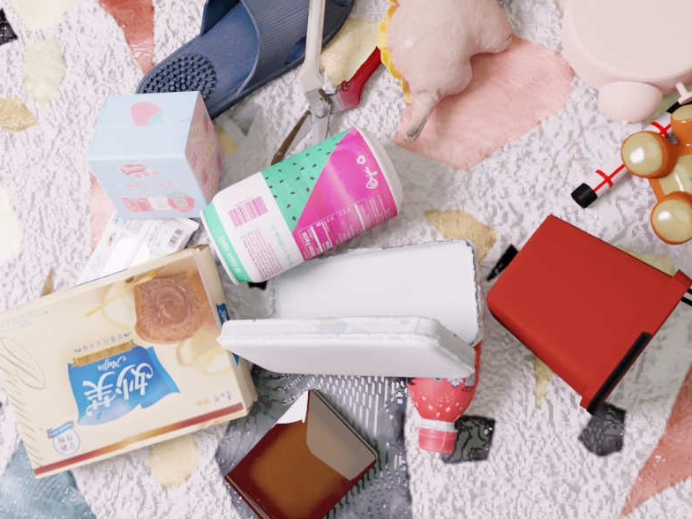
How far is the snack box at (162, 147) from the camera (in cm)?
74.4
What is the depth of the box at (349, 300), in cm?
65.7
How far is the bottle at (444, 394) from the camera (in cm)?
68.7
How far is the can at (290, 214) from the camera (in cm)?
71.4
